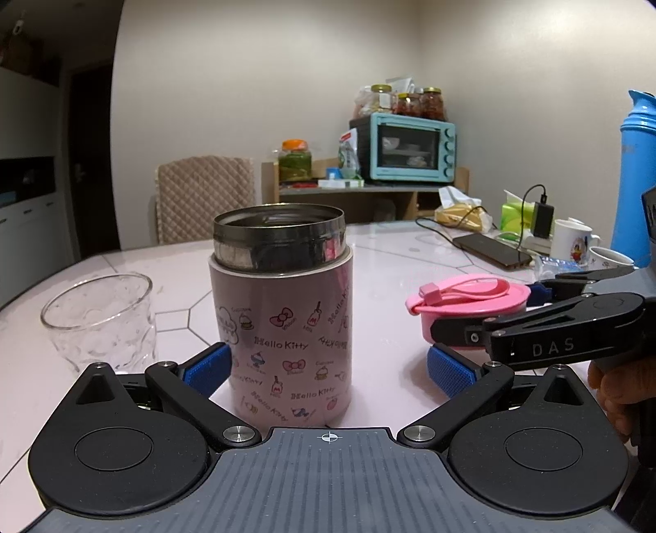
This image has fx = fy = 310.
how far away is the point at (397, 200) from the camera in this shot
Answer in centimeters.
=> It's about 127.2 centimeters away.
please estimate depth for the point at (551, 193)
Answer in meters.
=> I'd say 0.846 meters.
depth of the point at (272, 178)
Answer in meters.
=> About 1.236 meters.
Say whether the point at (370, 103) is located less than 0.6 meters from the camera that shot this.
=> no
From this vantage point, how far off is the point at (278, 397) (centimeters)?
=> Close to 16.2 centimeters.
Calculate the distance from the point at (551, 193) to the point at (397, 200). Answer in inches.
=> I get 25.4 inches.
